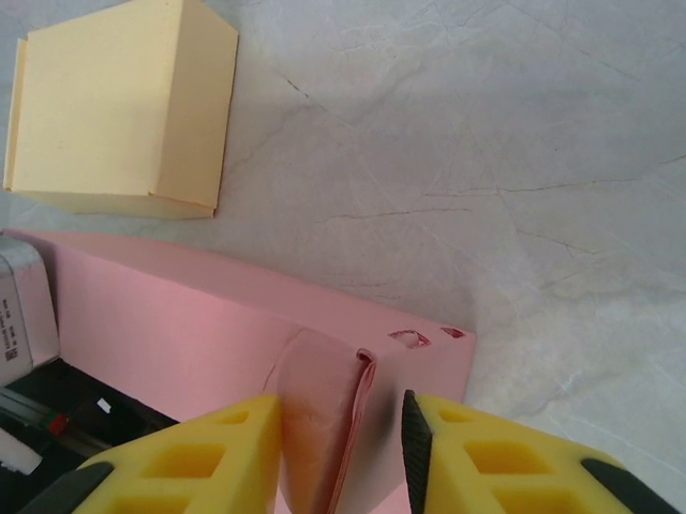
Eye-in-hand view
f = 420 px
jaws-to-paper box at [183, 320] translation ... left: 0.04 m; up: 0.01 m; forward: 0.02 m
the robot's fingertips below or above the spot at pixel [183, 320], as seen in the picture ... below
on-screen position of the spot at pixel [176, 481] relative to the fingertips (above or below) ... below
